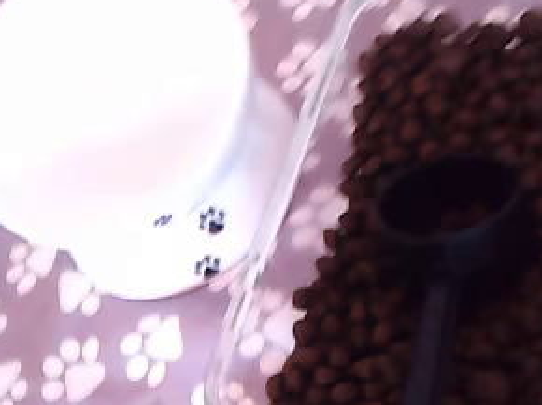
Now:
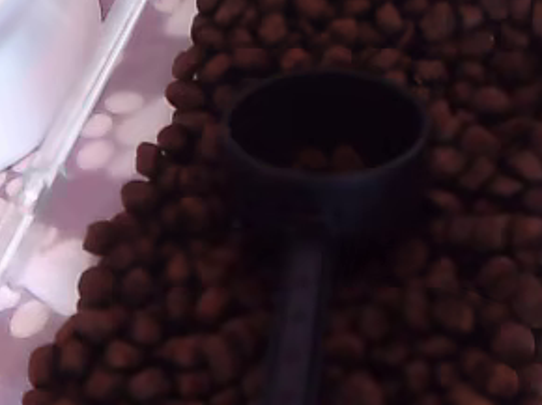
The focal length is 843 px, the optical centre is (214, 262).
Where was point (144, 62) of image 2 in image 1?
[334, 160]
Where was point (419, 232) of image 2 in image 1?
[533, 262]
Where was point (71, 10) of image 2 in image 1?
[275, 134]
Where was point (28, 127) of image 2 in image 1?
[256, 224]
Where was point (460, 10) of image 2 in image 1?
out of view
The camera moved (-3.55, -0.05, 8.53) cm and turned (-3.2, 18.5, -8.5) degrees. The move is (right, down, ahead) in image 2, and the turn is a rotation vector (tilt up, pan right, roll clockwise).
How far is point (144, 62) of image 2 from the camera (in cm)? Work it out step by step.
Same point in image 1: (334, 160)
Lens distortion: small
Without the rotation = (334, 160) rotated by (3.2, -18.5, 8.5) degrees = (78, 110)
Shift in x = 78 − 144 = -66 px
Pixels from centre = 78 − 214 = -136 px
Depth = (focal length × move right − pixels from centre × move ahead) ÷ shift = (843 × (-3.55) − (-136) × 8.53) ÷ (-66) = (-2992.65 − (-1160.08)) ÷ (-66) = -1832.57 ÷ (-66) = 27.8 cm
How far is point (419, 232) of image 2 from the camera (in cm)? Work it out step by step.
Same point in image 1: (533, 262)
Lens distortion: small
Without the rotation = (533, 262) rotated by (3.2, -18.5, 8.5) degrees = (248, 241)
Shift in x = 248 − 419 = -171 px
Pixels from centre = 248 − 214 = 34 px
Depth = (focal length × move right − pixels from centre × move ahead) ÷ shift = (843 × (-3.55) − 34 × 8.53) ÷ (-171) = (-2992.65 − 290.02) ÷ (-171) = -3282.67 ÷ (-171) = 19.2 cm
